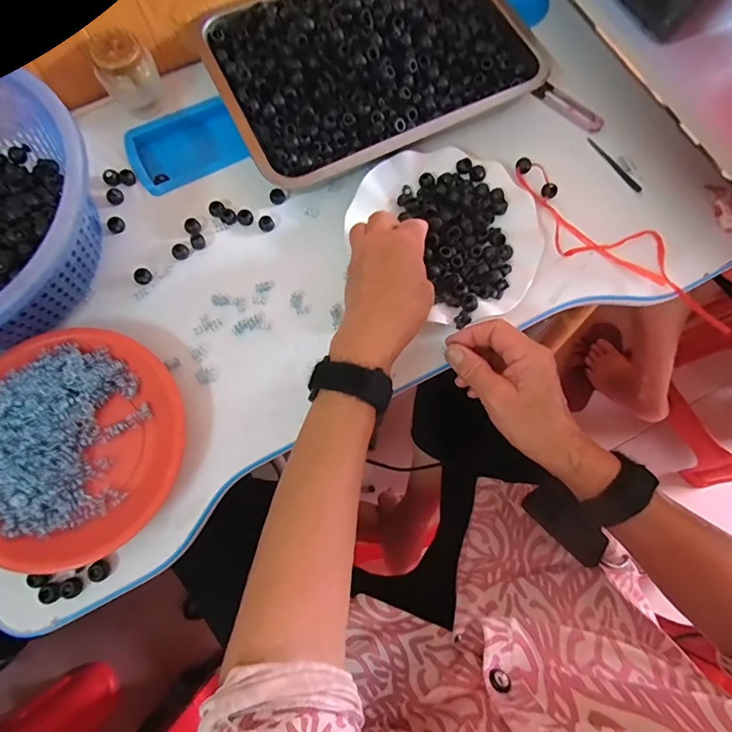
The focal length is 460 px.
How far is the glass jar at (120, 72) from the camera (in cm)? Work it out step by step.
Opposite edges: (97, 33), (155, 108)
Physical span ≈ 9.9 cm
Span in pixels = √((155 - 97)² + (108 - 33)²) = 95 px
Distance = focal length × physical span / span in pixels = 460 × 9.9 / 95 = 47.9 cm
